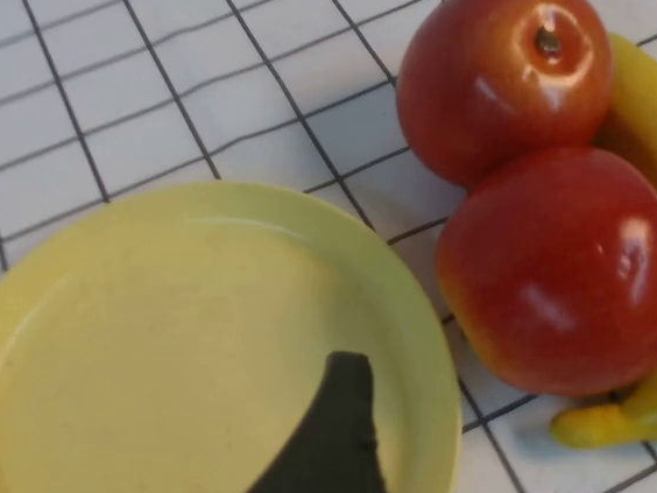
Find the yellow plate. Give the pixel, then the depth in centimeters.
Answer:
(122, 352), 27.9 centimeters

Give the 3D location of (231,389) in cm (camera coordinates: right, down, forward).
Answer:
(-3.7, 5.5, 26.9)

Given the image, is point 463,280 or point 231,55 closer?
point 463,280

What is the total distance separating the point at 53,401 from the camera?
27.0 centimetres

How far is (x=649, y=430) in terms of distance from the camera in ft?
0.769

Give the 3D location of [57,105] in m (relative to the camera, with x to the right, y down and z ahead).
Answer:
(-0.134, -0.070, 0.349)

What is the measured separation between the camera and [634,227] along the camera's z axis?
20.4 centimetres

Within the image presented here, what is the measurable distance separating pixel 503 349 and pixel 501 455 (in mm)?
55

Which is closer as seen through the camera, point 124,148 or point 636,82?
point 636,82

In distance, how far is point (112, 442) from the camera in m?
0.261

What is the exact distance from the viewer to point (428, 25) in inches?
10.05

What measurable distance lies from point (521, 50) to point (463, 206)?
5.4 cm

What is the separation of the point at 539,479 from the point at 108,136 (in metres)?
0.241

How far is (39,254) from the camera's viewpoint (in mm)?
288

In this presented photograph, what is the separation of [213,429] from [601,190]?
0.518 ft

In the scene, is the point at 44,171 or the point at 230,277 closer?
the point at 230,277

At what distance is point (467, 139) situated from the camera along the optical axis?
0.813 feet

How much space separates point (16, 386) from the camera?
0.897 feet
